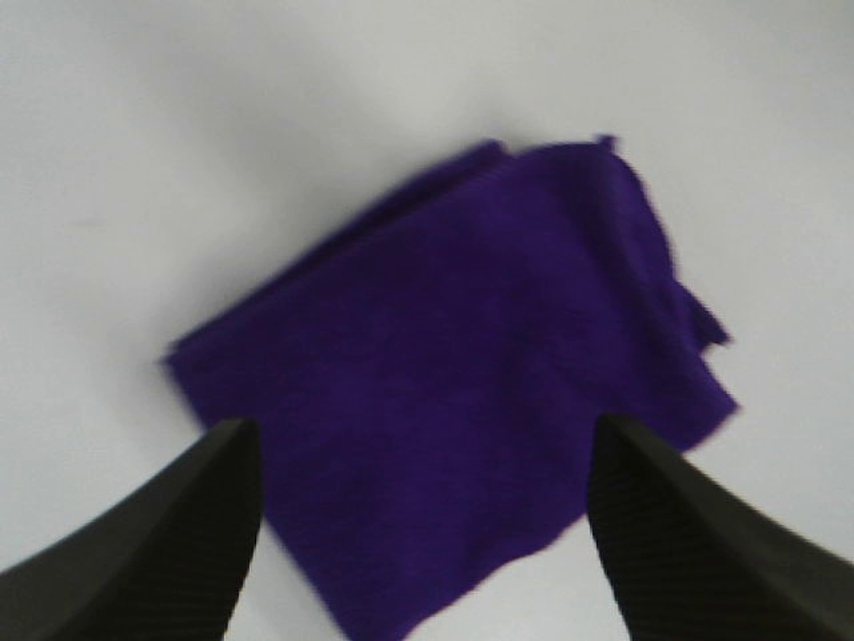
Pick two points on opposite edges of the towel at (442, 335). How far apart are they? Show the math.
Physical span ≈ 13.8 cm
Edges: (362, 214), (569, 526)
Span in the image = √((569 − 362)² + (526 − 214)²) = 374 px
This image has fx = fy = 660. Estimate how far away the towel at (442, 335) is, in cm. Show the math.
Depth = focal length × physical span / span in the image = 660 × 13.8 / 374 = 24.4 cm
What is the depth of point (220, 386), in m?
0.226
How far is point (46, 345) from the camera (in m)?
0.213
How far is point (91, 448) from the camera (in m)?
0.215
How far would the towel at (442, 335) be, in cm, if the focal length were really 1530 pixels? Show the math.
Depth = focal length × physical span / span in the image = 1530 × 13.8 / 374 = 56.5 cm
